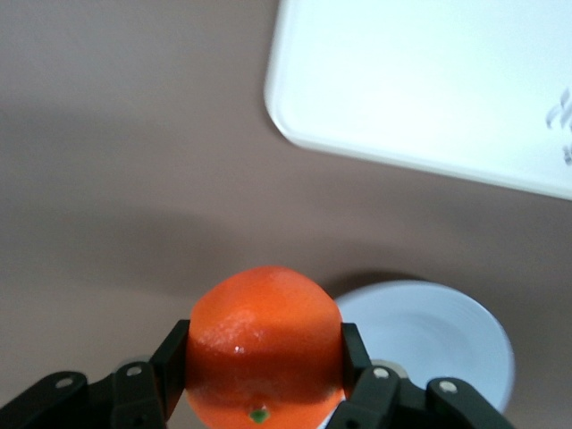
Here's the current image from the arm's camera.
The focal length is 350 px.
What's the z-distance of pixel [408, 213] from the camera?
~30.3 centimeters.

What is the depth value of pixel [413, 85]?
~26.9 centimeters.

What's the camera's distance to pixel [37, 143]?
~26.5 centimeters.

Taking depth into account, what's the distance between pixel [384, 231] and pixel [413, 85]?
~12.2 centimeters.

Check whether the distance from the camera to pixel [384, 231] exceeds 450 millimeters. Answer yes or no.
No.

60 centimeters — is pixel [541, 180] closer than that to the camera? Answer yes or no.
Yes.

